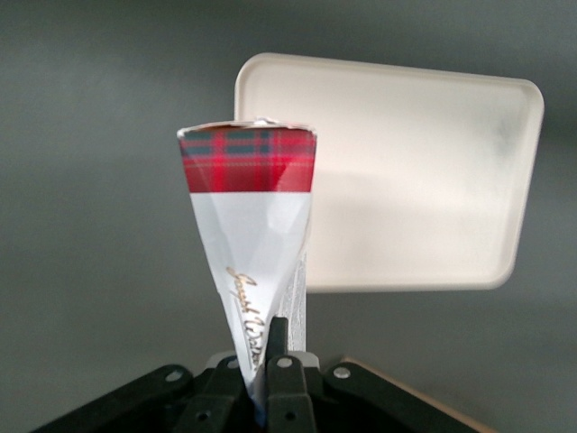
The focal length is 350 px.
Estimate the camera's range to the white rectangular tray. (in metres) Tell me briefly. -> Close to 0.425 m.
